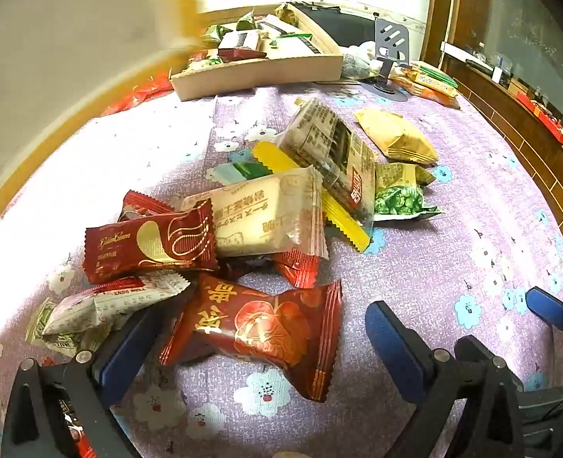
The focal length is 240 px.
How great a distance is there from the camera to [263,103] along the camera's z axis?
0.227m

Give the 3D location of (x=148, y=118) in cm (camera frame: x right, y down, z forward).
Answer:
(-14.5, -12.5, 22.1)

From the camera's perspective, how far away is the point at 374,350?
102 millimetres

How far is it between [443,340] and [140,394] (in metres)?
0.159

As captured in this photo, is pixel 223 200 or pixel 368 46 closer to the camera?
pixel 223 200

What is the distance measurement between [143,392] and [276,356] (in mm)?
71

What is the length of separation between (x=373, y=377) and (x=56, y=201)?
271 mm

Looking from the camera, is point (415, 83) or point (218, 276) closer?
point (218, 276)

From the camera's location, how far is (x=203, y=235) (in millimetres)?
106

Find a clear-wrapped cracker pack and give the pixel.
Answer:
[333,153]

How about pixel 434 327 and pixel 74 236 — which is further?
pixel 74 236

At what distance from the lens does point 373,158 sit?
6.75 inches

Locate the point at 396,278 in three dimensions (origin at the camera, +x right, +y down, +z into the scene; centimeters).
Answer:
(6.7, 2.8, 12.6)

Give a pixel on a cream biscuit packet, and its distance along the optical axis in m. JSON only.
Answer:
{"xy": [270, 216], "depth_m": 0.099}

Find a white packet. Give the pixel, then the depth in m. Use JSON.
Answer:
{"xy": [114, 302], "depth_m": 0.084}

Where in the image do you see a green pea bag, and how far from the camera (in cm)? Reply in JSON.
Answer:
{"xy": [400, 196], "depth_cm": 13.9}

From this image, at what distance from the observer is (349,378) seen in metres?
0.094

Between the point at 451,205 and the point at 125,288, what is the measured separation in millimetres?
229

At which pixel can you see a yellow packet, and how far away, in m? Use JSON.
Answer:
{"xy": [398, 137], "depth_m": 0.169}

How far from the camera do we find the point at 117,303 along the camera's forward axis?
0.085 meters

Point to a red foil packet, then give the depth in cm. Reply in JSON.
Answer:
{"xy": [262, 325], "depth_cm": 7.8}

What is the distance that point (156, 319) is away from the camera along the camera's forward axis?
94mm

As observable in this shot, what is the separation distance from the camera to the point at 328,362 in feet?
0.271
